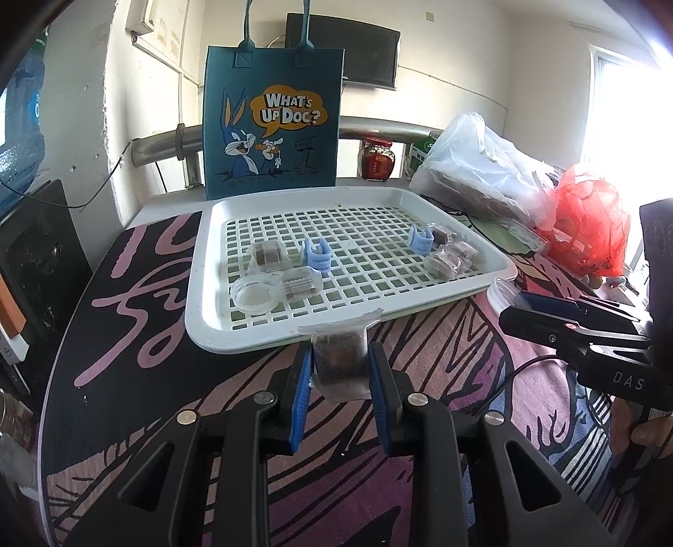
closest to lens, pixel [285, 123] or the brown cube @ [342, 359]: brown cube @ [342, 359]
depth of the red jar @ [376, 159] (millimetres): 535
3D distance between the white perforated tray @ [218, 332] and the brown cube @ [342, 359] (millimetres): 79
